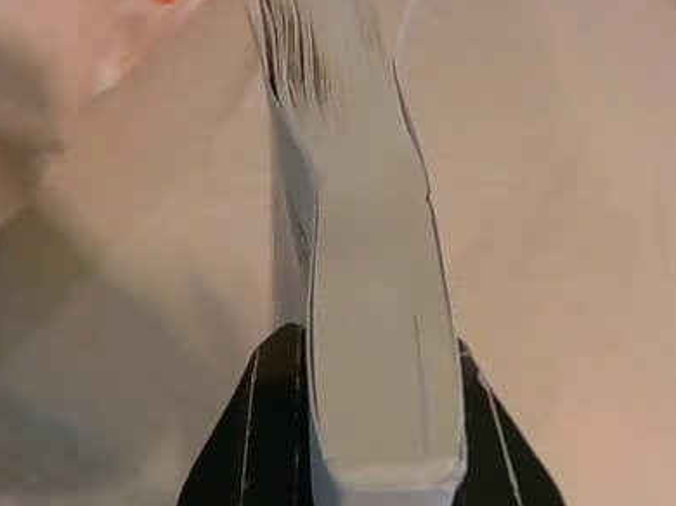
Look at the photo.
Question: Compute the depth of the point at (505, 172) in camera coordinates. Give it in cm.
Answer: About 64.0 cm from the camera.

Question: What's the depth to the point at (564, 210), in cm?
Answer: I'd estimate 67.2 cm.

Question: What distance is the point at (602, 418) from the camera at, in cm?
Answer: Maybe 59.8 cm.

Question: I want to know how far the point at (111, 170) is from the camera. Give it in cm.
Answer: It's about 42.9 cm away.

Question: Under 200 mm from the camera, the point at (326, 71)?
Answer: Yes.

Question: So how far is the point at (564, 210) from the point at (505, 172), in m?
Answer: Around 0.076 m, point to point.

